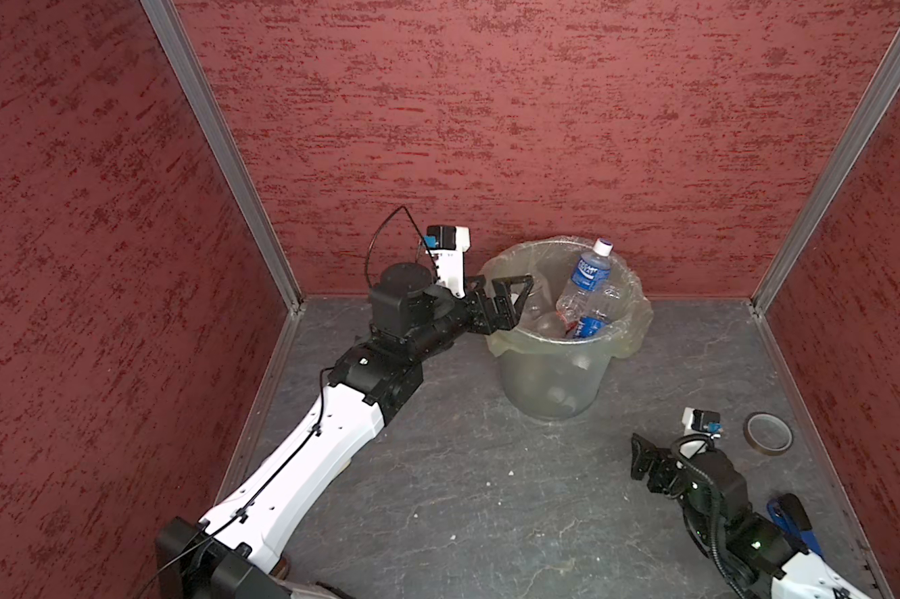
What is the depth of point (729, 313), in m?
1.21
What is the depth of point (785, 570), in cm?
56.4
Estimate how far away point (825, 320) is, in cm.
103.3
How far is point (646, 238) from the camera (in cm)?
111.8
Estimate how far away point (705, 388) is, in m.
1.07
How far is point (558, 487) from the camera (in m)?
0.93
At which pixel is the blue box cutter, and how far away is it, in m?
(788, 510), 0.854 m
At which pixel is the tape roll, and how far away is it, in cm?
(768, 433), 100.3 cm
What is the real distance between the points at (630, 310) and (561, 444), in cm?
31.9
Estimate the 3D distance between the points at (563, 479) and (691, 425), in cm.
30.3
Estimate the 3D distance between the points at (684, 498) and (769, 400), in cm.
49.2
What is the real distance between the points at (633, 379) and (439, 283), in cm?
61.4
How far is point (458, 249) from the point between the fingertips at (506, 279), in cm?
11.0
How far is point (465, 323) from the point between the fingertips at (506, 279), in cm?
11.6
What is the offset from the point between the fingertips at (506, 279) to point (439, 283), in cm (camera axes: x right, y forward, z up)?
-8.5, -8.7, -1.7
